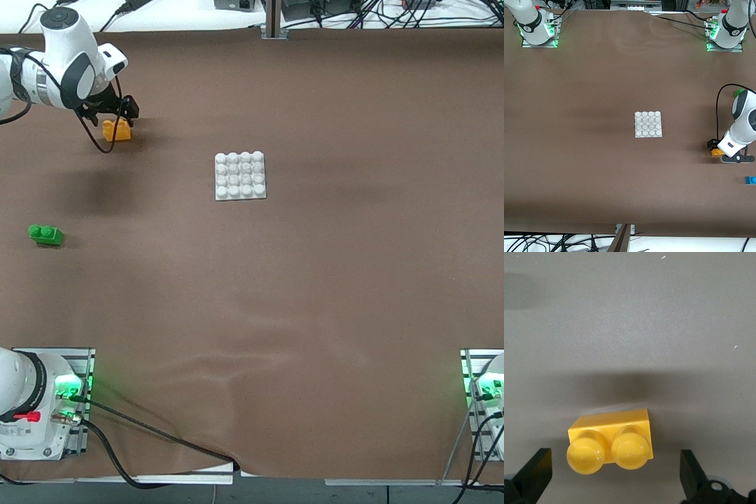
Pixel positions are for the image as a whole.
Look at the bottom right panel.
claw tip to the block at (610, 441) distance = 0.011 m.
